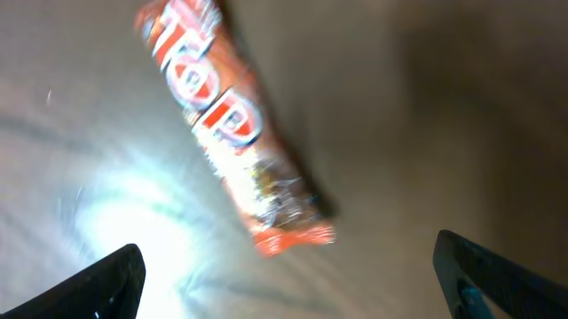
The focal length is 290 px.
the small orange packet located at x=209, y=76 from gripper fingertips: 11.8 cm.
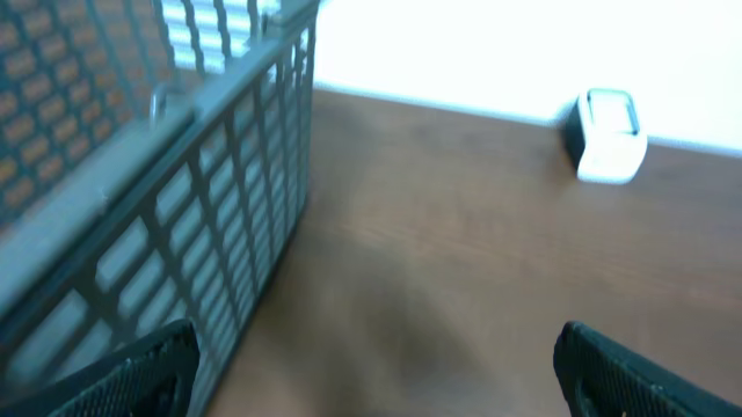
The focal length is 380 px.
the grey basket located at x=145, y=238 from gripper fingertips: 11.5 cm.
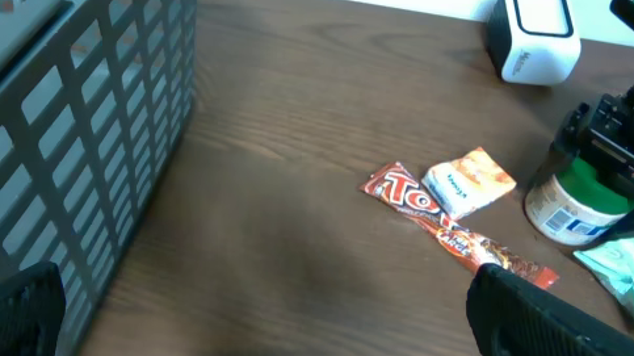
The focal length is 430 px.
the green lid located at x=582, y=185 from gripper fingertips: 37.5 cm.
